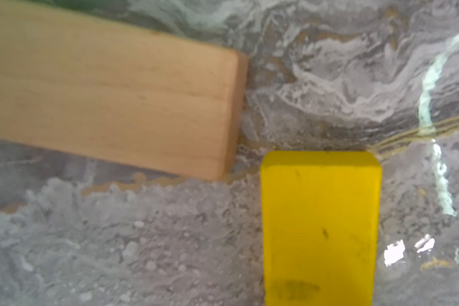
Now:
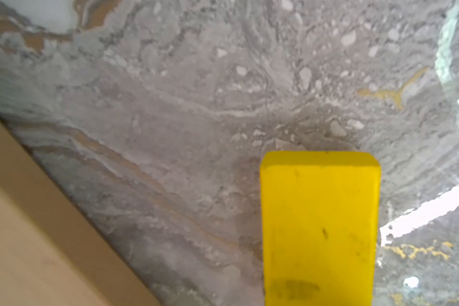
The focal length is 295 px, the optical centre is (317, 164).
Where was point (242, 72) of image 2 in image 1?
out of view
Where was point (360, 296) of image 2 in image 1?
moved
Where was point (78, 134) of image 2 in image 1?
out of view
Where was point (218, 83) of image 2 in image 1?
out of view
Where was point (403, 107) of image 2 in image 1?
out of view
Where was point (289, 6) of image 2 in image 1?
[30, 268]
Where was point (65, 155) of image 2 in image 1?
out of view
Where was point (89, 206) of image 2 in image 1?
out of view
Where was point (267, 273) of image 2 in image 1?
moved
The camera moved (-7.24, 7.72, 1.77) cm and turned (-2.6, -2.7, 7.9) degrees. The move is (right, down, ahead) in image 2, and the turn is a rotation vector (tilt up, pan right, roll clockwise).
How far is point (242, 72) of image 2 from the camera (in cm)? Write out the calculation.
Same point in image 1: out of view, so can't triangulate
Depth ≈ 8.3 cm
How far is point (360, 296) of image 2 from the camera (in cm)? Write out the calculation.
Same point in image 1: it moved, so can't triangulate
Depth ≈ 8.0 cm
